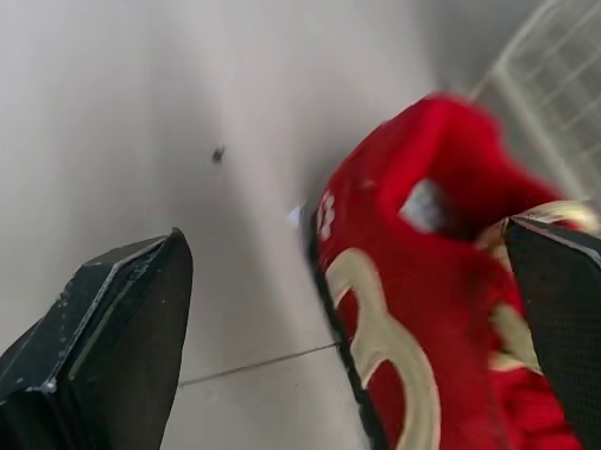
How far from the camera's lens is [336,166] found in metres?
0.19

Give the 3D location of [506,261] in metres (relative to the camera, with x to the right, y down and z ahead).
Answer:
(0.048, 0.009, 0.109)

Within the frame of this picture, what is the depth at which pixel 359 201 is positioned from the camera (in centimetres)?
14.8

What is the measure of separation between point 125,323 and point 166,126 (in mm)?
122

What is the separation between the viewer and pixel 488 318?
0.370 ft

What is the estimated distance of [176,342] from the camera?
0.09 m

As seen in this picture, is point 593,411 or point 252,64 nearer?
point 593,411

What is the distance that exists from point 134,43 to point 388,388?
162 mm

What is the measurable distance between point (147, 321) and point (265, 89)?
0.14m

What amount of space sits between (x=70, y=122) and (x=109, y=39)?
1.81 inches

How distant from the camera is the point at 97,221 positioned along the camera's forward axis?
0.15 metres

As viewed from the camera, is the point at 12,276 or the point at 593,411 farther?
the point at 12,276

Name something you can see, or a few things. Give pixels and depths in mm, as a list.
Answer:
- shoe [417, 323]: 129 mm

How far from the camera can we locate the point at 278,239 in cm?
16.5

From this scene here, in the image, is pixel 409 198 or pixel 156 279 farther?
pixel 409 198

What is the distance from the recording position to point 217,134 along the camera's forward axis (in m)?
0.18

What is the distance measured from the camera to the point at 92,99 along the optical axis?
169 mm

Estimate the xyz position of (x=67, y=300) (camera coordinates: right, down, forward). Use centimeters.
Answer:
(-3.2, 1.1, 6.5)
